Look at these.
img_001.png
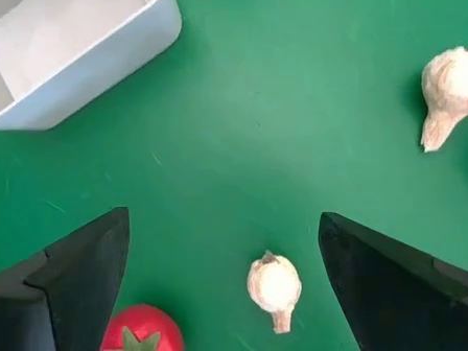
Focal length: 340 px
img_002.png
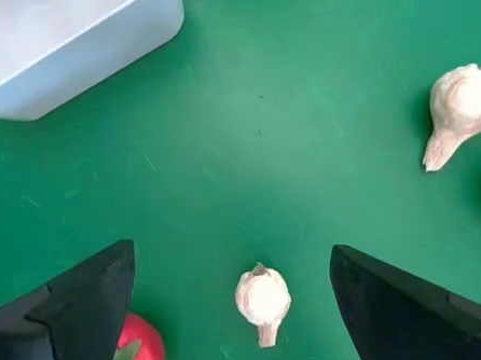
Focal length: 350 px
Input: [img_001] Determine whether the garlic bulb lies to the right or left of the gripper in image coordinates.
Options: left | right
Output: right
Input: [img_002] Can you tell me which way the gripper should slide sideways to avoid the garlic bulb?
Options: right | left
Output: left
